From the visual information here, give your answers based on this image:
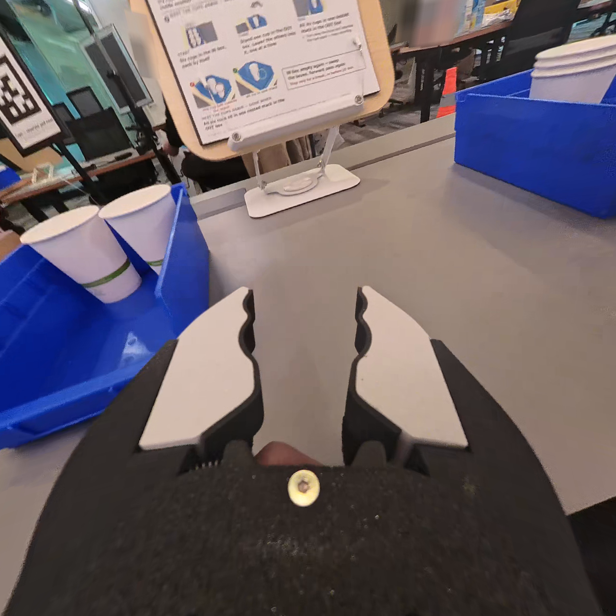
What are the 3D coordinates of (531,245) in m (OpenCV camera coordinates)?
(0.238, -0.067, 0.276)

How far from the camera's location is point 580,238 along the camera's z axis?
268 mm

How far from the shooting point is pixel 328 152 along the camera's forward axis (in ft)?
1.66

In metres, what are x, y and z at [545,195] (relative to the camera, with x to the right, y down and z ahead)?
(0.300, -0.142, 0.326)

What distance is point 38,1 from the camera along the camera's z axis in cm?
380.8

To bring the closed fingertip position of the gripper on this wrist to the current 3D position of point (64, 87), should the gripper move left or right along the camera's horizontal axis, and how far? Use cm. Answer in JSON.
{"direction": "left", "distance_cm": 373.5}

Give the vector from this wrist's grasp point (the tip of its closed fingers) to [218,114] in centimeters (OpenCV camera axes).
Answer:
(-12.8, -27.0, 23.0)

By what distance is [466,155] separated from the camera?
17.12 inches

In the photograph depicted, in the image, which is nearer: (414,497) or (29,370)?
(414,497)

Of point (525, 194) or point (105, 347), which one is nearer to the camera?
point (105, 347)

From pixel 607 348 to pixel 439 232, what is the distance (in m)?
0.20

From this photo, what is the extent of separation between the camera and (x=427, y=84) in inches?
94.15

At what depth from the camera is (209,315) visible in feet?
0.34

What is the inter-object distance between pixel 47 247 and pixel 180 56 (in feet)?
1.02

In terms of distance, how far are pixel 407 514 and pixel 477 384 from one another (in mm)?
45

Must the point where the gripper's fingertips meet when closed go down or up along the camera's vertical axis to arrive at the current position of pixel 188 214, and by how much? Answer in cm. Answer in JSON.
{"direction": "up", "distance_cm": 11.5}

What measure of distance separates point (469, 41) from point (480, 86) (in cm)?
264.1

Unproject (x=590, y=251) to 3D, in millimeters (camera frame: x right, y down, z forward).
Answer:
(276, -55, 253)

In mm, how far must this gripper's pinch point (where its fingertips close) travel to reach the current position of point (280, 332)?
129

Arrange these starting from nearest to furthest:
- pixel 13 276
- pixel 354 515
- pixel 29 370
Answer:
pixel 354 515, pixel 29 370, pixel 13 276

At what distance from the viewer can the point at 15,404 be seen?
0.25m

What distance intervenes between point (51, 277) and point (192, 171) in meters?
1.80

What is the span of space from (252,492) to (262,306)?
0.849 feet

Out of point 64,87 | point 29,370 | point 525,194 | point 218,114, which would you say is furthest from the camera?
point 64,87

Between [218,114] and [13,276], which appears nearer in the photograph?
[13,276]

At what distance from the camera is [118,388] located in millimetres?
200

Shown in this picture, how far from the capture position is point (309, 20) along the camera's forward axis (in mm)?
369
